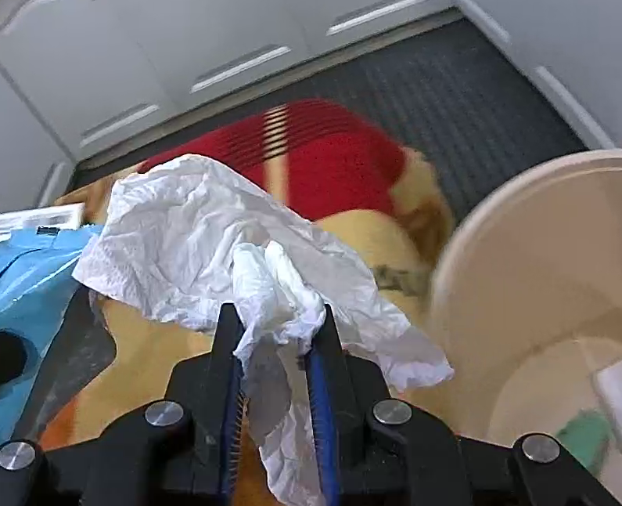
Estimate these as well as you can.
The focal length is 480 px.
Taking depth into account, point [416, 272] and point [485, 104] are 36.4 inches apart.
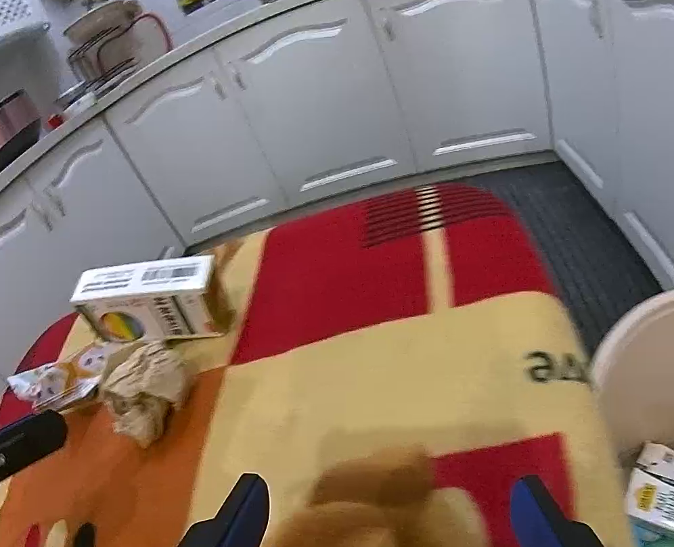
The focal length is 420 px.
Taking depth into account, point [482, 226] and point [109, 309] are 9.9 inches apart.
